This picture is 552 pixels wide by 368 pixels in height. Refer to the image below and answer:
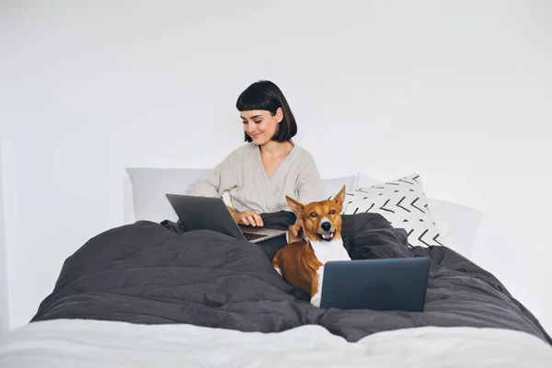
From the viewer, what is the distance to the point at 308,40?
10.5ft

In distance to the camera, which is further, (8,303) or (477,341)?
(8,303)

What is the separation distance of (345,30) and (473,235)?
4.18ft

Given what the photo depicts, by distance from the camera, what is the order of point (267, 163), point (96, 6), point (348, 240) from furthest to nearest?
point (96, 6), point (267, 163), point (348, 240)

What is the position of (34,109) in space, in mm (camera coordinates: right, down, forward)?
(-1317, -404, 3205)

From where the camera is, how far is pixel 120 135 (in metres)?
3.23

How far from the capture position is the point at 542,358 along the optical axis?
3.91 feet

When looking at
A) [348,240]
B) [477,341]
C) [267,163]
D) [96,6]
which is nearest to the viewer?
[477,341]

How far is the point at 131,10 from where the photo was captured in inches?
127

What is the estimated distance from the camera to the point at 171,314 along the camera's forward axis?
1461 millimetres

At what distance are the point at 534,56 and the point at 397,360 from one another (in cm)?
247

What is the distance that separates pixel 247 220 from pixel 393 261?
97cm

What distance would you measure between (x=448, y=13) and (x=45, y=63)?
7.21ft

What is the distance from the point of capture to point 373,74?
320 centimetres

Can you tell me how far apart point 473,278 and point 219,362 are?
990 millimetres

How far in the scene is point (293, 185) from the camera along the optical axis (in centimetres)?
262

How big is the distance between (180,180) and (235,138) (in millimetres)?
486

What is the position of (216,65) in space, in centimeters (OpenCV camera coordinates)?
(-33, -65, 323)

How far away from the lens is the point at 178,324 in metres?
1.38

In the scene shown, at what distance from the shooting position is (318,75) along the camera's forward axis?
3213 mm

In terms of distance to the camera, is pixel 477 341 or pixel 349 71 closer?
pixel 477 341

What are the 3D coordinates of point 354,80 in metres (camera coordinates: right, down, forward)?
(0.43, -0.56, 3.21)
